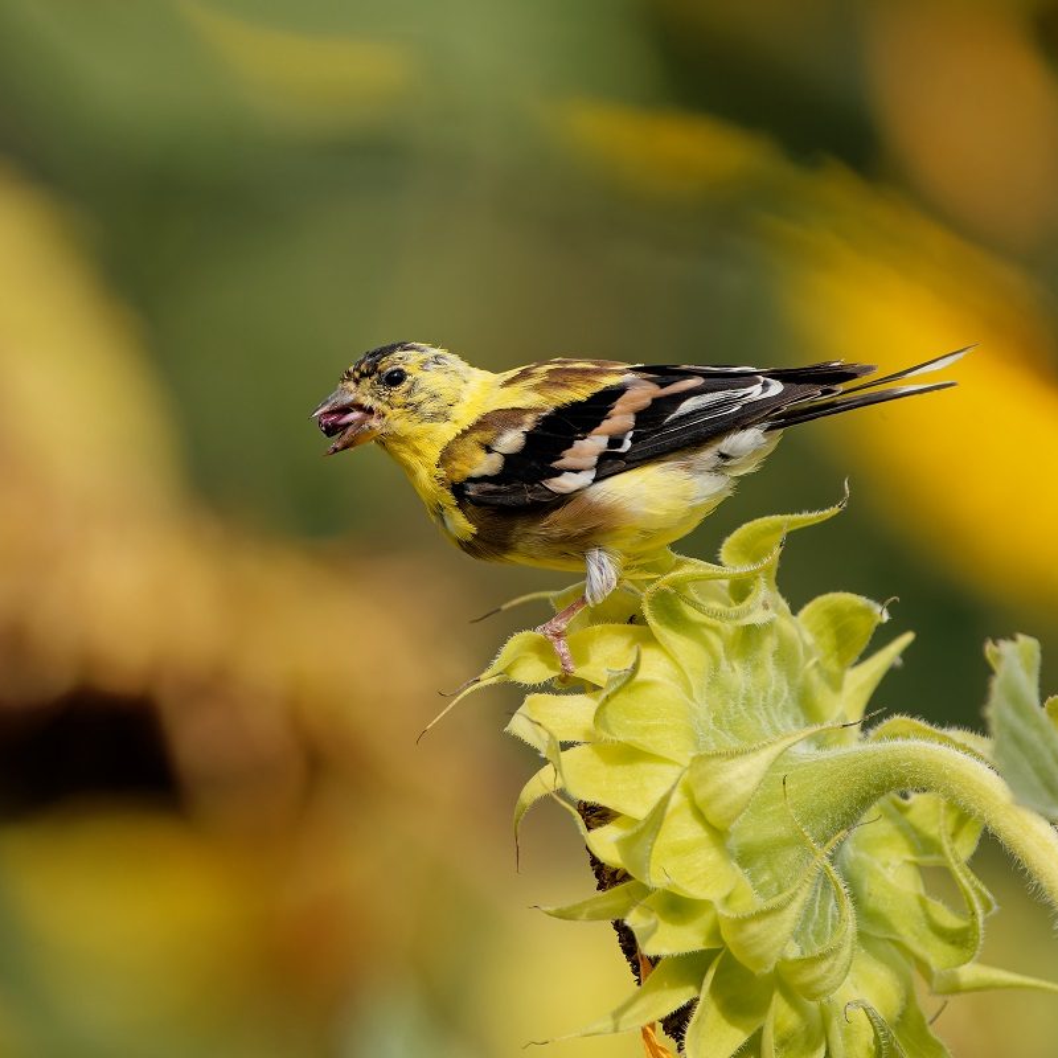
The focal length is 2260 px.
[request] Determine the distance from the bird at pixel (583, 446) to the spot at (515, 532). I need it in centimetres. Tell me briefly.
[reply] About 2.1 centimetres.
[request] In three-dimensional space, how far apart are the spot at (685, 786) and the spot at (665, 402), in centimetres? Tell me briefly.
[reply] Approximately 9.3 centimetres.
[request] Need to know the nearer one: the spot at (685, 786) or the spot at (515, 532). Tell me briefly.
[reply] Pretty sure it's the spot at (685, 786).
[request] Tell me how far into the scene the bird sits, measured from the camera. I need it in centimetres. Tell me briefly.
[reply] About 42.4 centimetres.
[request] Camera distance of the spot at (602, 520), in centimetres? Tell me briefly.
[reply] 40.2 centimetres or so.
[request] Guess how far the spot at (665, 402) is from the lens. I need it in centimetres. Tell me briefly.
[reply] I'd estimate 42.0 centimetres.
